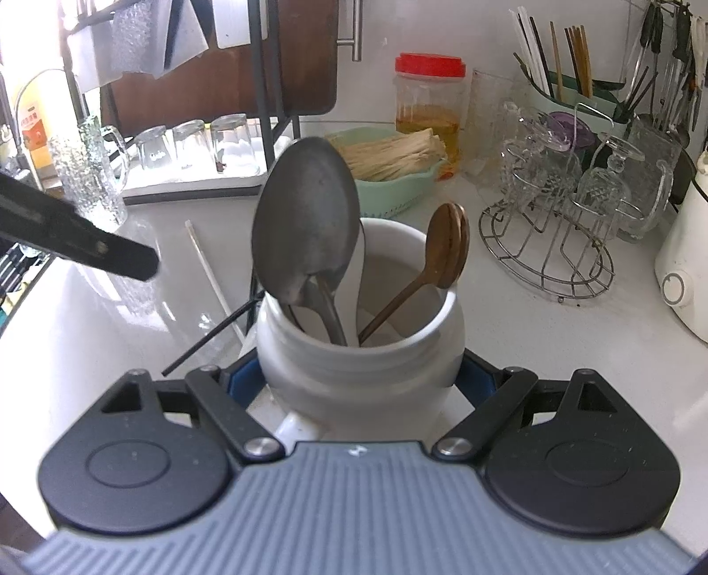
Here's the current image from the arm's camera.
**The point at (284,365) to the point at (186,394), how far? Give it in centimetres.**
about 3.0 cm

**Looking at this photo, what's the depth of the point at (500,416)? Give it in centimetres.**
about 6.4 cm

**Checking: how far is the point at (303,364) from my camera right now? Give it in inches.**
about 3.5 in

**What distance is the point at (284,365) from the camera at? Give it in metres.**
about 0.091 m

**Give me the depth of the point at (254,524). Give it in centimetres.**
about 3.4 cm

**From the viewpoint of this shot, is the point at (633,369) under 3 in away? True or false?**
false

